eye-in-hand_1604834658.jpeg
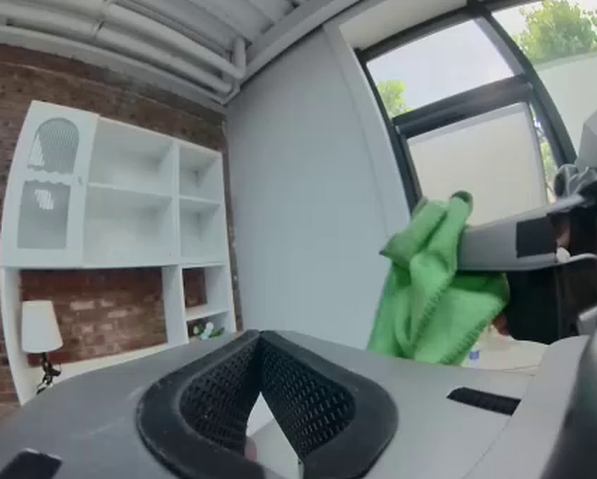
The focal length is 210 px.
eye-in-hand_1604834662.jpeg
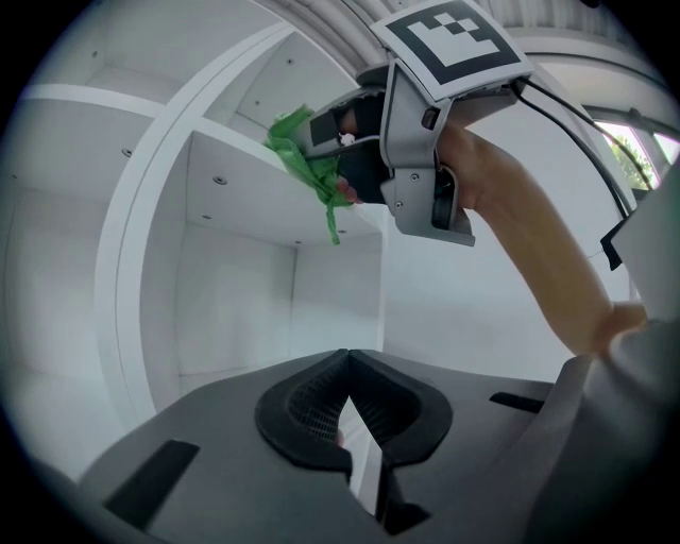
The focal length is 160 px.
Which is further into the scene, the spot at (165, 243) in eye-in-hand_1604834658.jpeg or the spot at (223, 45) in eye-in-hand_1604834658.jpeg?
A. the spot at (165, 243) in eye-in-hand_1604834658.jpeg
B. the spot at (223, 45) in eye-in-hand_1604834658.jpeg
B

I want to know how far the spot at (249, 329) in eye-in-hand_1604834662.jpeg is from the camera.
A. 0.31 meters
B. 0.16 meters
A

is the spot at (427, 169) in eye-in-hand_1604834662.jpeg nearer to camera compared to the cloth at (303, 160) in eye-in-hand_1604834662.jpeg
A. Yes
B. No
A

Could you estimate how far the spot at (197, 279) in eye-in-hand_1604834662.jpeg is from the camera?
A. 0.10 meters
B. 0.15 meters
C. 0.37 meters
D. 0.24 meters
D

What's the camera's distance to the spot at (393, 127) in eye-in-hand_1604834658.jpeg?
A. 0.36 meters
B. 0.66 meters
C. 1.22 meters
C

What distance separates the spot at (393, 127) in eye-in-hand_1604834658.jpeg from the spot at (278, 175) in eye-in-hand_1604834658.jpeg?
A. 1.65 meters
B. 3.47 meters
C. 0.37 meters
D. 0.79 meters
D

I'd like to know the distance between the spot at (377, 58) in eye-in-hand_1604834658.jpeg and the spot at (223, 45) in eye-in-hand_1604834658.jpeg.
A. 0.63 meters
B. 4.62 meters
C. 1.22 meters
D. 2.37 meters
C

